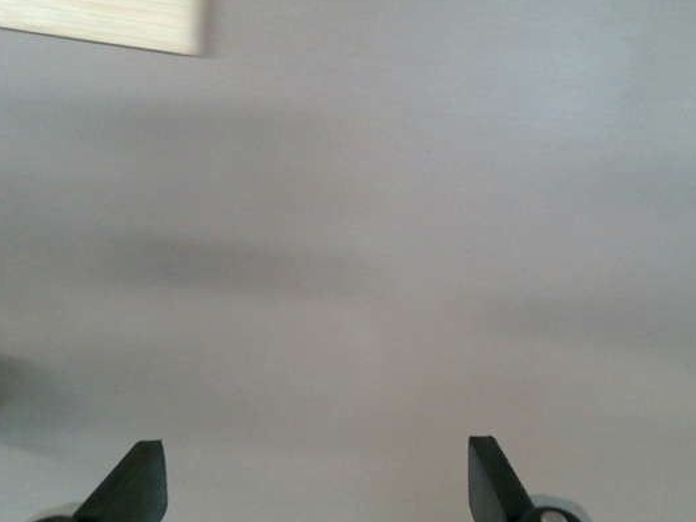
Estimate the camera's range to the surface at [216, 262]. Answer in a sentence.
In this image, the depth of the surface at [216, 262] is roughly 36.5 cm.
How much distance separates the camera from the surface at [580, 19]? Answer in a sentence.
The surface at [580, 19] has a depth from the camera of 31.2 cm.
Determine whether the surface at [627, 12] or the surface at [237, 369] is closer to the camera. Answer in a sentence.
Looking at the surface at [627, 12] and the surface at [237, 369], what sits nearer the lens is the surface at [627, 12].
